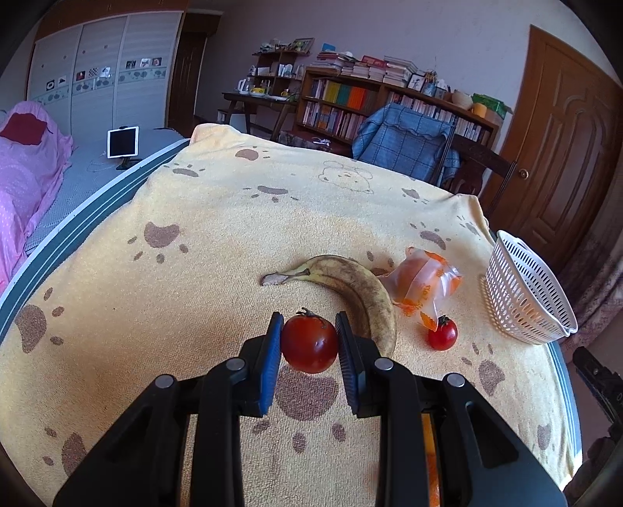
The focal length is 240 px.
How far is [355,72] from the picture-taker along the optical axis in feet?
4.44

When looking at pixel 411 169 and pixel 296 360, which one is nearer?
pixel 296 360

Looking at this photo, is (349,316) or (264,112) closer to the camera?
(349,316)

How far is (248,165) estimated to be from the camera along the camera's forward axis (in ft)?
1.21

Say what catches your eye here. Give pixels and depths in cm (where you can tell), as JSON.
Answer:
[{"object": "blue cover", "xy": [405, 144], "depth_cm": 118.5}, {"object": "small tomato", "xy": [442, 334], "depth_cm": 17.4}, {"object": "pink bed", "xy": [27, 175]}, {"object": "spotted banana", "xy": [358, 290], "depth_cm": 19.0}, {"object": "basket", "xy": [521, 296]}, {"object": "red tomato", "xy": [309, 345], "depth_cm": 10.2}]

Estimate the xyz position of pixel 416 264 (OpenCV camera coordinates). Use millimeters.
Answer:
(97, 7, 201)

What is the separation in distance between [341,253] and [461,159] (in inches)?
48.24

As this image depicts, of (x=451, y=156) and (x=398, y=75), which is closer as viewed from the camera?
(x=451, y=156)

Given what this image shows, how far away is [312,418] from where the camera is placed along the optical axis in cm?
12.6

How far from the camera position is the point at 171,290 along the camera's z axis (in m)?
0.17

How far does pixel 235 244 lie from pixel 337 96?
1.94 m

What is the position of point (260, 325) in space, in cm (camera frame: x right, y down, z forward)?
(-3.6, 5.0, 17.0)

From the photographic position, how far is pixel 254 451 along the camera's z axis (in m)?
0.10

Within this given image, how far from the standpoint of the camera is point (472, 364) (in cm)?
17.7

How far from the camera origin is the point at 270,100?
1780mm

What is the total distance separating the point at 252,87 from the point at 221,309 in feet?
8.69

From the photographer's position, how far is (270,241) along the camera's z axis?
0.780 feet

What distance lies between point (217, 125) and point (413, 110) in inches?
47.46
